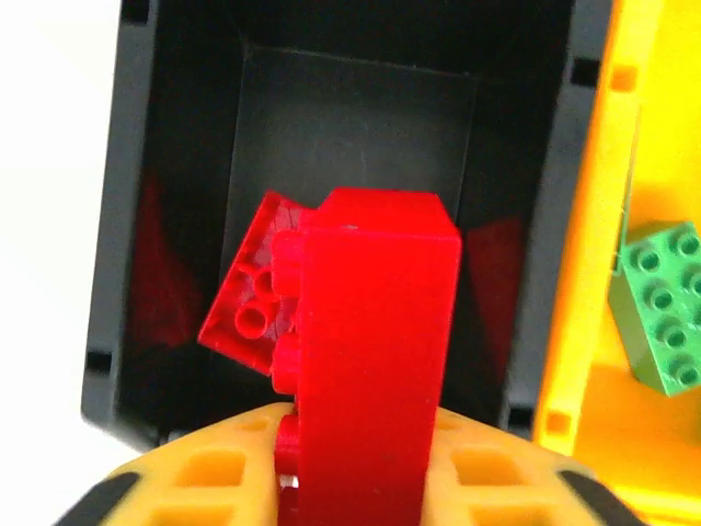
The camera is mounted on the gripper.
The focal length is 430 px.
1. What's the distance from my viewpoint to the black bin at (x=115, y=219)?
0.110 metres
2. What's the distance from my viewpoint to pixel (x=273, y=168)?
0.183 metres
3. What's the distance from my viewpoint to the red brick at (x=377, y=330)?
0.058 metres
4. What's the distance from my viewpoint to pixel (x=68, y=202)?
0.187 metres
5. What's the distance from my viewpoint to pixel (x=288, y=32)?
0.165 metres
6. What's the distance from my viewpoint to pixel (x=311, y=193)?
0.184 metres
